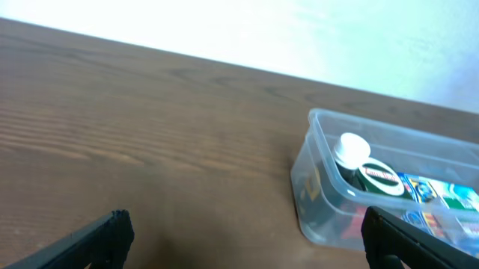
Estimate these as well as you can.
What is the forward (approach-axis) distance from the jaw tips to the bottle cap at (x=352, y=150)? ~122 mm
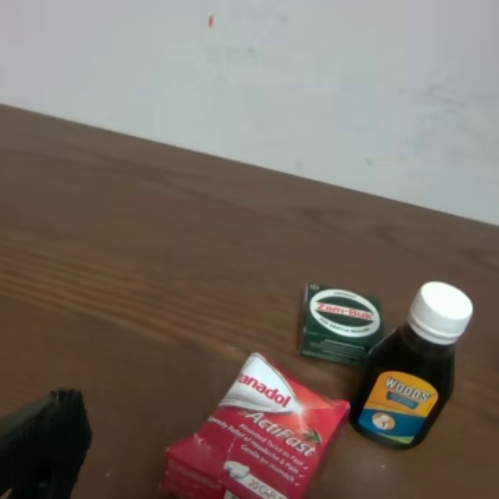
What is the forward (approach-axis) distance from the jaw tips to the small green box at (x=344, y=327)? ~205 mm
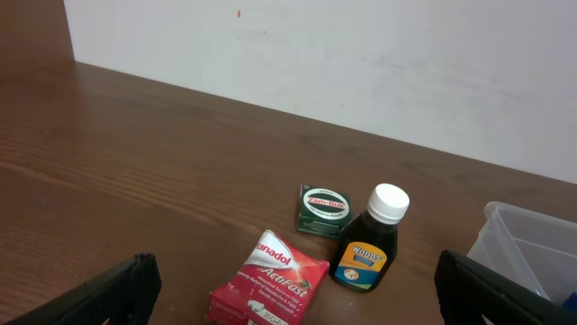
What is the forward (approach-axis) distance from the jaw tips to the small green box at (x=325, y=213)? ~205 mm
